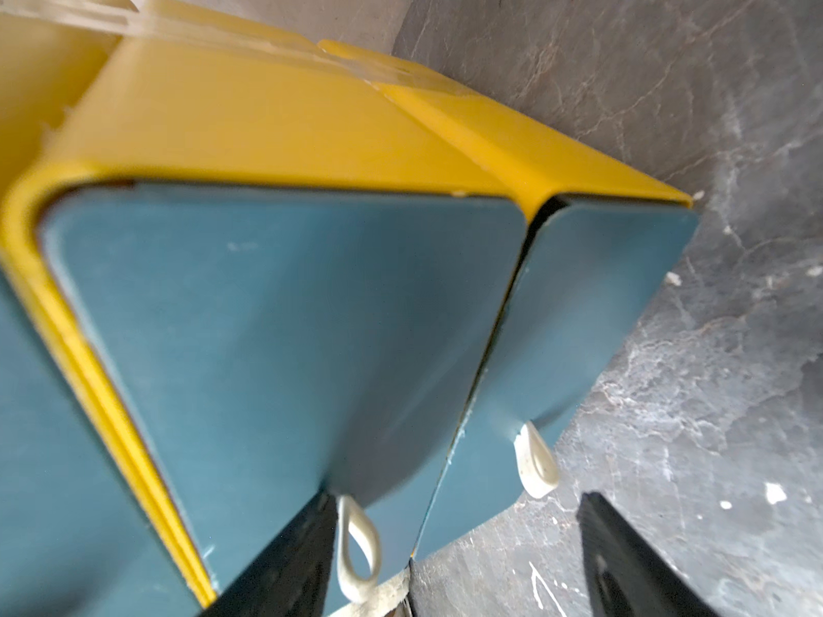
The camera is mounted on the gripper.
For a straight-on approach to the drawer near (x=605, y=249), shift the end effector 3.8 centimeters right and 5.9 centimeters up.
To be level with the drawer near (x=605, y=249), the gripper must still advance 2.9 centimeters.
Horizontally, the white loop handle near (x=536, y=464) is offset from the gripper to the right.
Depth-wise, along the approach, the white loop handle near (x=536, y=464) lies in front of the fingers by 3.0 centimeters.
